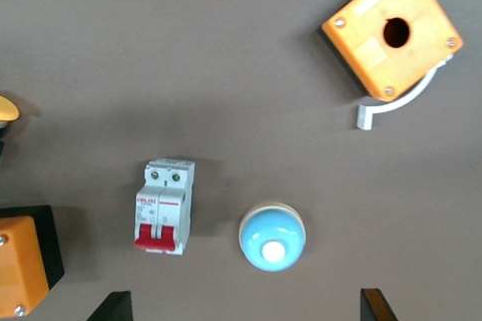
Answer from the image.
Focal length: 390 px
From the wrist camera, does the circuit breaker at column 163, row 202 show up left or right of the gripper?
Left
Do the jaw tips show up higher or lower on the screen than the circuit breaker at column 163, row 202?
Lower
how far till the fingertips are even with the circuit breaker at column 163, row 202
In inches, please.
5.8 in
